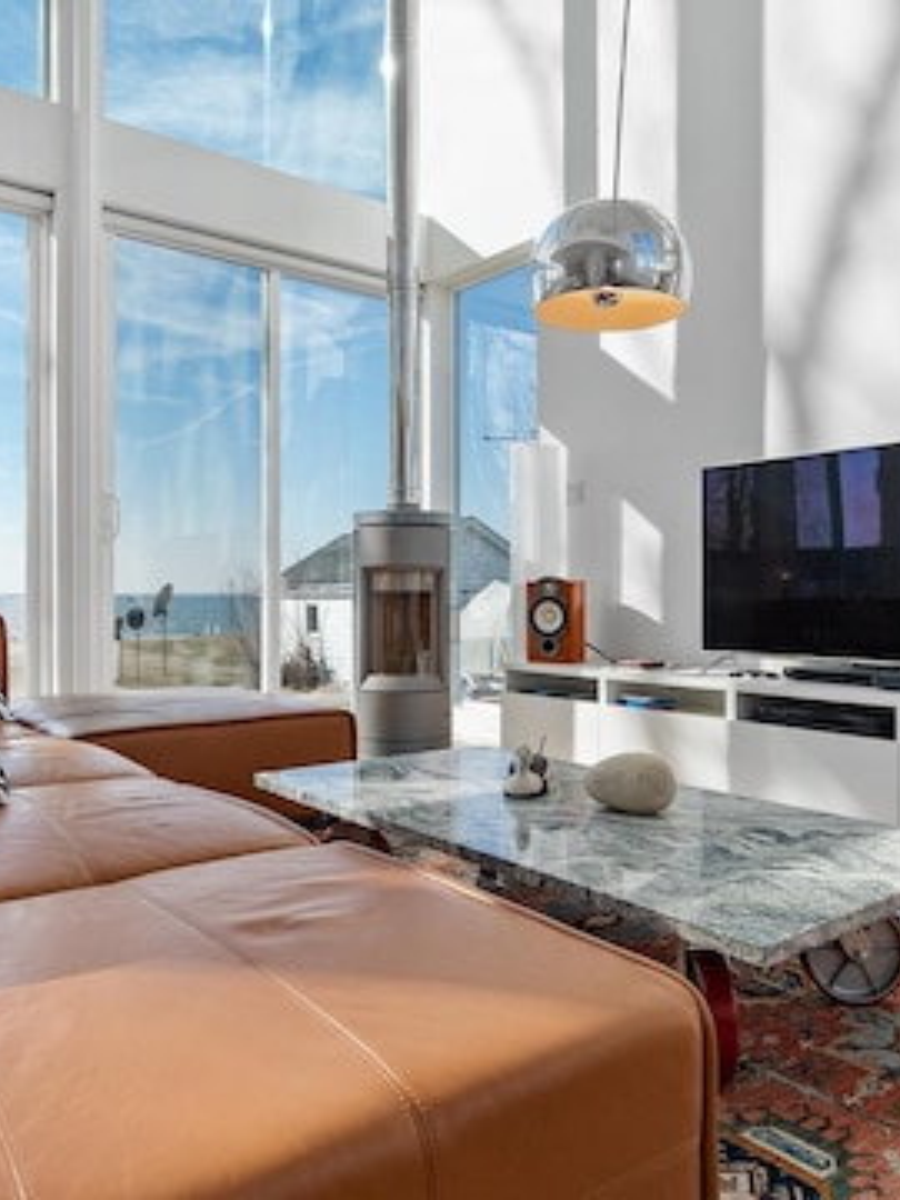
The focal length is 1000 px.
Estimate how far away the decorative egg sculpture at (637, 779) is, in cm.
204.2
